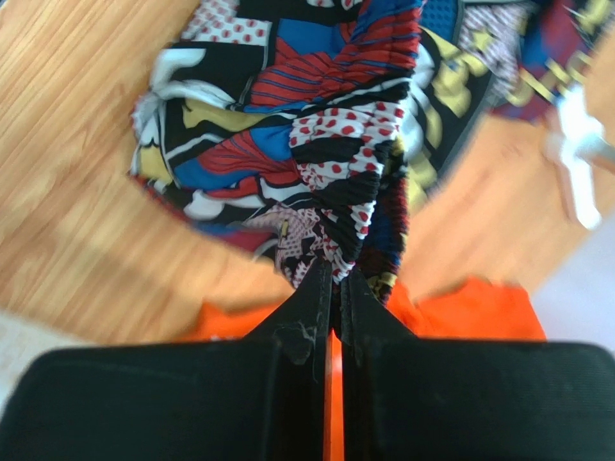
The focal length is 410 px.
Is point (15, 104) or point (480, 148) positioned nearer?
point (15, 104)

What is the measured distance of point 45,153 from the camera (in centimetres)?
22.0

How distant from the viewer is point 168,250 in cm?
28.4

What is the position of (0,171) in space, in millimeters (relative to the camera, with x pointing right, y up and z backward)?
(-151, 29, -216)

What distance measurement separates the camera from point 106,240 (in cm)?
26.0

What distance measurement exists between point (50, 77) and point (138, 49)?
0.136 feet

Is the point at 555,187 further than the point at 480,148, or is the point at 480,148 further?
the point at 555,187

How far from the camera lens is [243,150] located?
18.8cm

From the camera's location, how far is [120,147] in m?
0.23

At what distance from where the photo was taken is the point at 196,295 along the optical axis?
31.7cm

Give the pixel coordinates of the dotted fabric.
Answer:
[345,164]

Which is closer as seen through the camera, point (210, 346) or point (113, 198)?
point (210, 346)

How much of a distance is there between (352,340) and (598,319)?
0.67 m

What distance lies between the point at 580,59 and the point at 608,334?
0.42 meters

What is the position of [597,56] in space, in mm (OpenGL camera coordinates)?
(290, 175, -387)

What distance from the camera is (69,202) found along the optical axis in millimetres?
238

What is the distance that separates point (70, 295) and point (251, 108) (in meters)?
0.17

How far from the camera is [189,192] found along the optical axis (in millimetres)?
217
